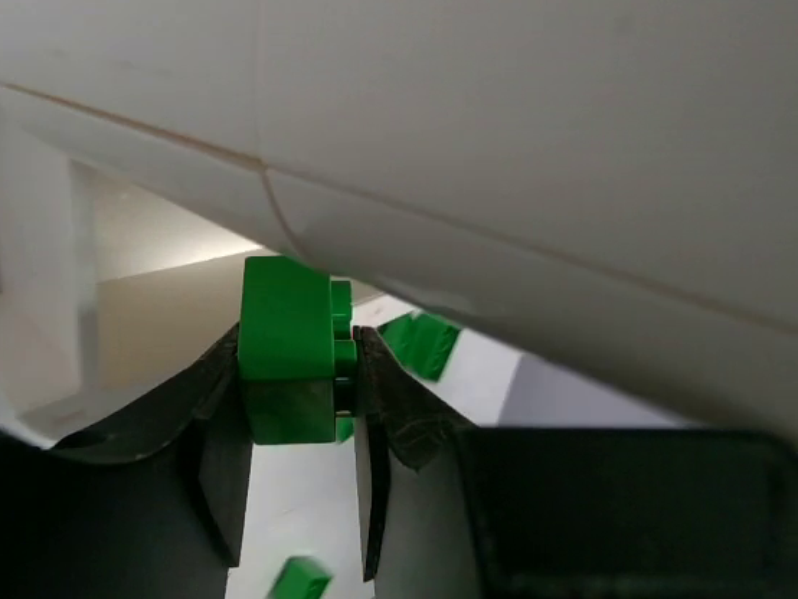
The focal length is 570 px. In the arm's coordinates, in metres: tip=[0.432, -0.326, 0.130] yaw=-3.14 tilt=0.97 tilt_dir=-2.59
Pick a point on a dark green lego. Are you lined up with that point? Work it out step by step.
Dark green lego: pixel (285, 343)
Where the gripper would land if lowered vertically: (95, 243)
Error right in the image ≈ -0.022 m (measured in the arm's xy plane; from this camera angle, the point appears right of the landing spot)
Error up in the image ≈ 0.014 m (measured in the arm's xy plane; from this camera angle, the point appears below the landing spot)
Image right, in the arm's axes = (cos(yaw), sin(yaw)) = (cos(-3.14), sin(-3.14)) = (-1.000, -0.002)
Image up, in the arm's axes = (-sin(yaw), cos(yaw)) = (0.002, -1.000)
Move = error right * image right + error up * image up = -0.022 * (-1.000, -0.002) + 0.014 * (0.002, -1.000) = (0.022, -0.014) m
Target = tip + move = (0.432, -0.326) + (0.022, -0.014) = (0.454, -0.340) m
Length of the move = sqrt(0.022^2 + (-0.014)^2) = 0.026 m
Lined up (within 0.02 m)? 0.026 >= 0.02, so no
